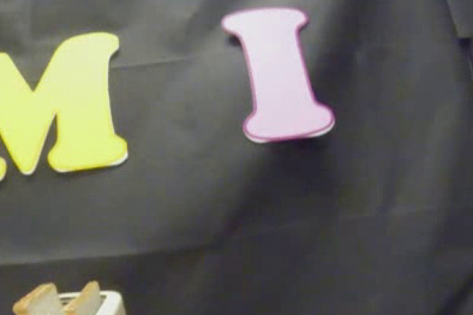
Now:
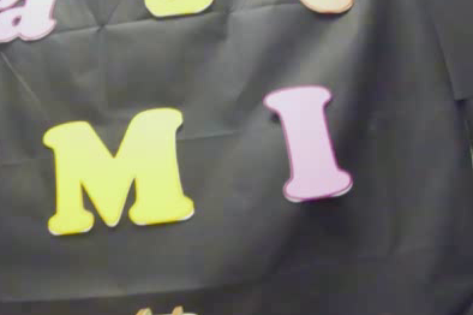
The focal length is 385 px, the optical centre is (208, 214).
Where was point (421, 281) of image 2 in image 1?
[419, 253]
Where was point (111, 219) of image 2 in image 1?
[26, 165]
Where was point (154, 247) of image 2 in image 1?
[79, 201]
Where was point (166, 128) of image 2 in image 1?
[98, 54]
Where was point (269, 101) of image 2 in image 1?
[228, 23]
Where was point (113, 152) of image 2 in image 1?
[33, 84]
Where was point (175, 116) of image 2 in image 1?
[111, 40]
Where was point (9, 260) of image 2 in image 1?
out of view
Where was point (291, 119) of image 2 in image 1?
[254, 43]
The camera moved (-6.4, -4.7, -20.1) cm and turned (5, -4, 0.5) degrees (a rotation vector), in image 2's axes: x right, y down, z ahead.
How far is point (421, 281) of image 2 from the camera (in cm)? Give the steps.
In image 1: (419, 253)
Lens distortion: too large to triangulate
Depth by eye ≈ 84.1 cm
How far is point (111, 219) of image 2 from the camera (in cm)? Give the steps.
In image 1: (26, 165)
Lens distortion: too large to triangulate
Depth by eye ≈ 88.1 cm
